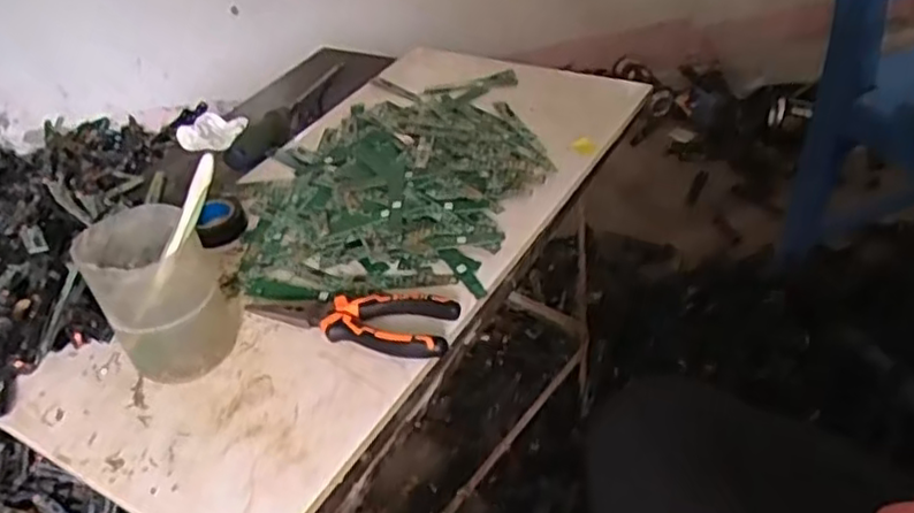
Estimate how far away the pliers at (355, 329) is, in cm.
56.4
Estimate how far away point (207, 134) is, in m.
0.81
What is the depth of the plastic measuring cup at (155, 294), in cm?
52.7
